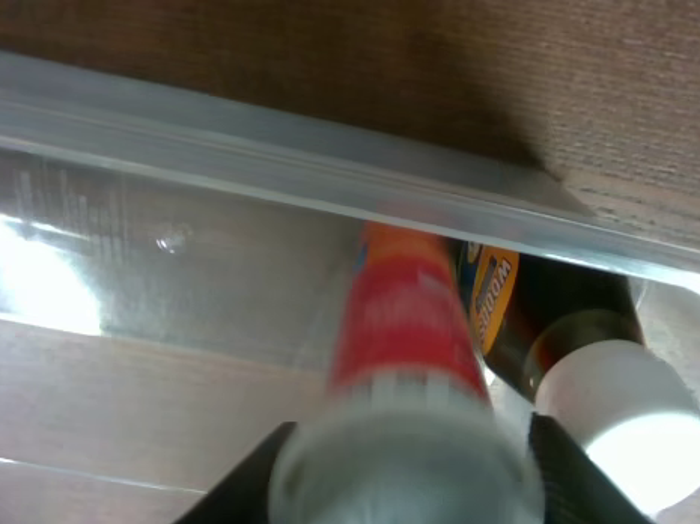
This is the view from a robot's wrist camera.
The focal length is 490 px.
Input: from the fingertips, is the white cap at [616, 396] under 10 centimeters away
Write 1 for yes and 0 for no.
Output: 1
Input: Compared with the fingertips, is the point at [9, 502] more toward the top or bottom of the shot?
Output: bottom
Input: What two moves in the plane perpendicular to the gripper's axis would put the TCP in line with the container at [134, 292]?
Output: left 11.5 centimeters; down 2.6 centimeters
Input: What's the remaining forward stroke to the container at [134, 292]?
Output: approx. 11.6 centimeters
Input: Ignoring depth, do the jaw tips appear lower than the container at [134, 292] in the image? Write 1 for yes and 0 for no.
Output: 1
